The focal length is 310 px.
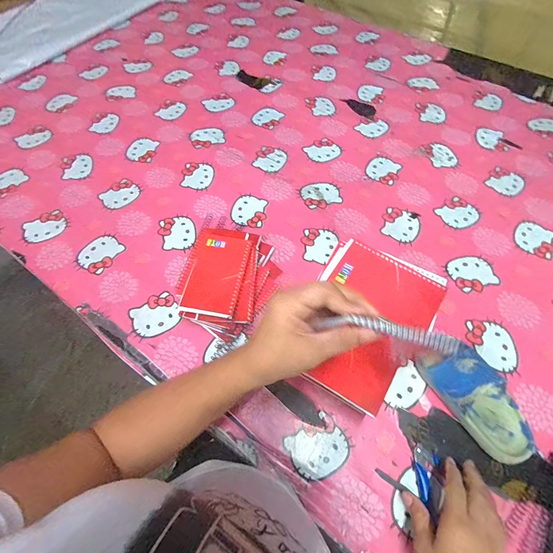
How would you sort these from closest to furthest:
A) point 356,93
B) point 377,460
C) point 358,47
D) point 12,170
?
point 377,460, point 12,170, point 356,93, point 358,47

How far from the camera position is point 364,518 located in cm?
37.8

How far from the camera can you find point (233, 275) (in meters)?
0.471

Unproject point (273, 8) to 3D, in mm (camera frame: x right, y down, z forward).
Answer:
(-12, -956, 1105)

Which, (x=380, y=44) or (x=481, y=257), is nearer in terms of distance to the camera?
(x=481, y=257)

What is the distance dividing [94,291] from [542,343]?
737 mm

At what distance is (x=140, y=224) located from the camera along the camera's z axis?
60.7 cm

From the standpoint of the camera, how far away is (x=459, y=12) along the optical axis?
54.14 inches

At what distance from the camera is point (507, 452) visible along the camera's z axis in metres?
0.396

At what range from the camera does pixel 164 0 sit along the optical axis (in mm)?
1126

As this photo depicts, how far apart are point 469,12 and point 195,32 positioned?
3.990 feet

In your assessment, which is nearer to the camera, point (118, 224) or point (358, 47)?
point (118, 224)

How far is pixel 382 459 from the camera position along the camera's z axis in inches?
16.13

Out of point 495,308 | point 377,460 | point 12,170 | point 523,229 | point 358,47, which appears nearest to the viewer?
point 377,460

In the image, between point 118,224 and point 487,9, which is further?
point 487,9

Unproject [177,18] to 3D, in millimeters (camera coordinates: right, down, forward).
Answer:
(-337, -884, 1060)

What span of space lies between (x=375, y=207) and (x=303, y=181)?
0.162 meters

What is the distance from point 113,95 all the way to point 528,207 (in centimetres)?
103.1

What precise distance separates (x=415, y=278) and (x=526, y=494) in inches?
12.04

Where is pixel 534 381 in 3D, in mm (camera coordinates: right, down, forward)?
(380, 155, 457)

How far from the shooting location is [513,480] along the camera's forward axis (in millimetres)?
398

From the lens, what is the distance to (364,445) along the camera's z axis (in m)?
0.418

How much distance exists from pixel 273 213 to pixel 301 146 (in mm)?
217
